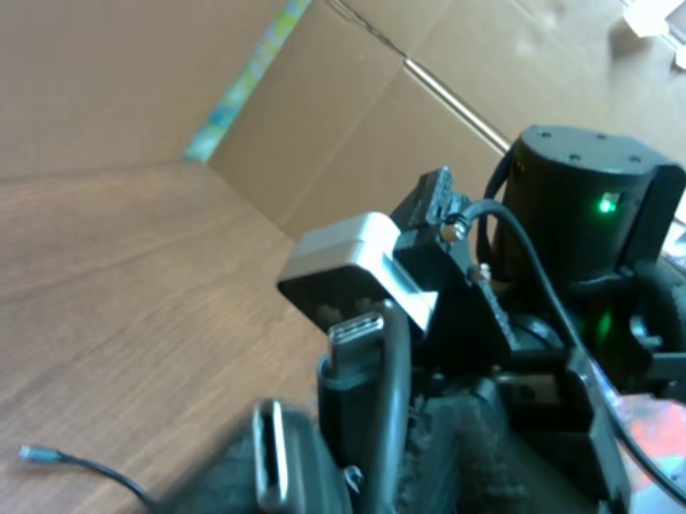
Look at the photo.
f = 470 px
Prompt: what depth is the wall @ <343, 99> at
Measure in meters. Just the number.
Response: 0.914

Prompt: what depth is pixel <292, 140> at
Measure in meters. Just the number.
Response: 0.968

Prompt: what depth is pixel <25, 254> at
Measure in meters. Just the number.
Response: 0.555

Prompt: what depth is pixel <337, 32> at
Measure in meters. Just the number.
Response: 0.886

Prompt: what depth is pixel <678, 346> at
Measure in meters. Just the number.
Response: 0.200

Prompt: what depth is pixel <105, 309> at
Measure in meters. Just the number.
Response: 0.567

